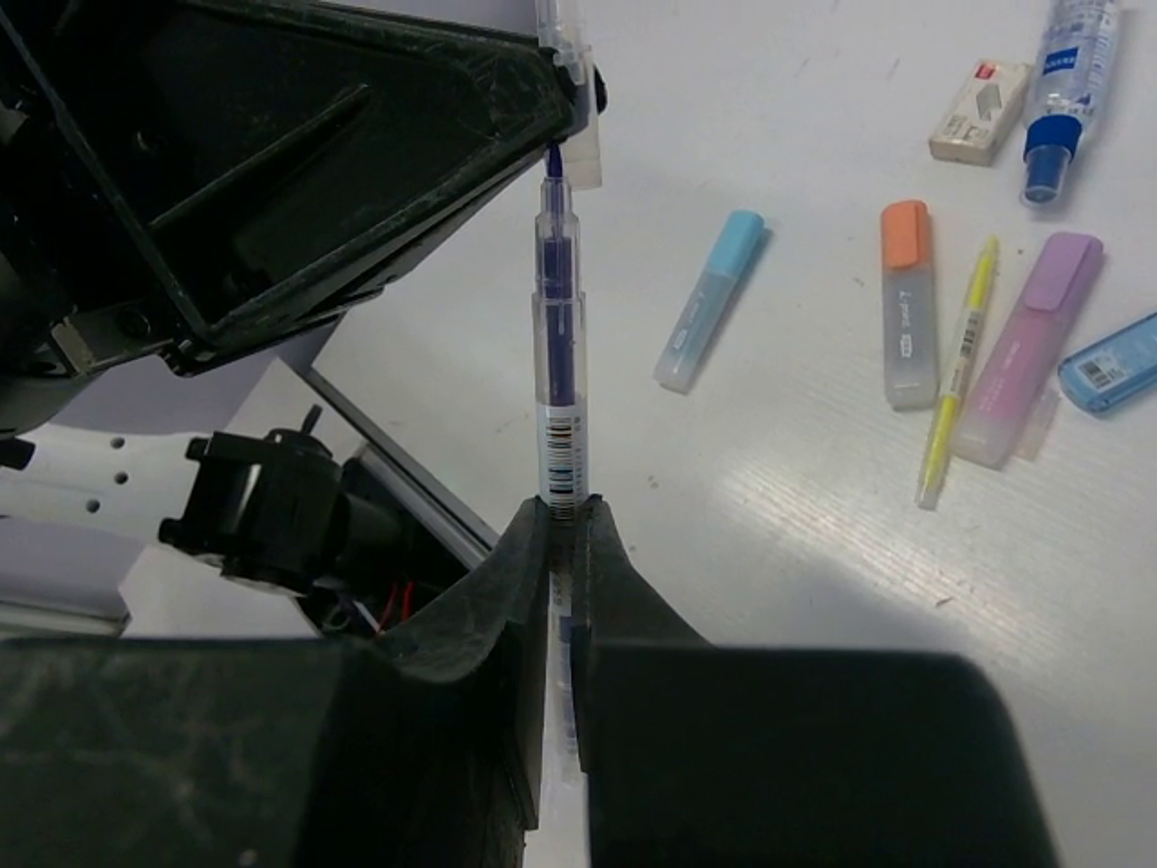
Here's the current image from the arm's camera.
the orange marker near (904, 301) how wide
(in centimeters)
2.5 cm.
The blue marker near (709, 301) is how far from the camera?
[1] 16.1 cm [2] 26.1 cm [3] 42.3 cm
[3] 42.3 cm
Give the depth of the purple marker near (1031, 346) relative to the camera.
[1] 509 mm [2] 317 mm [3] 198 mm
[2] 317 mm
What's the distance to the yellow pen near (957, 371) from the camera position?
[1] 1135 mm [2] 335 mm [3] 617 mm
[2] 335 mm
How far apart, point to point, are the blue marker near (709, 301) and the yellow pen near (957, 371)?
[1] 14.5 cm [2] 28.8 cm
[1] 14.5 cm
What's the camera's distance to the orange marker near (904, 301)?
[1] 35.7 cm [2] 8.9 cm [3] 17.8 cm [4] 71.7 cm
[1] 35.7 cm
